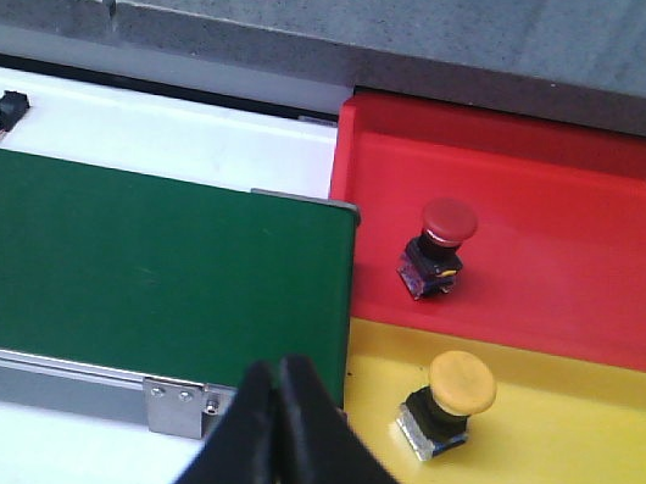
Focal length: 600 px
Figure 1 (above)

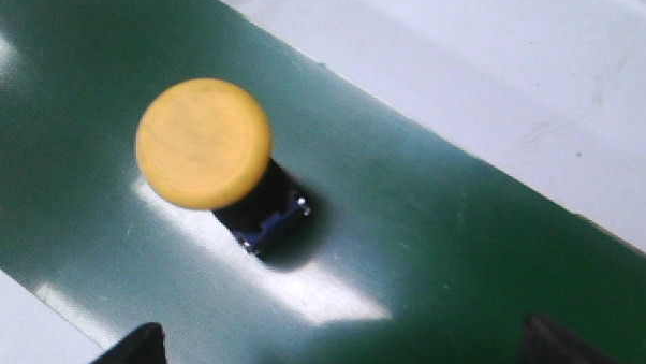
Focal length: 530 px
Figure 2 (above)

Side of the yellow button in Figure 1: right.
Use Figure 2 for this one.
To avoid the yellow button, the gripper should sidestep right.
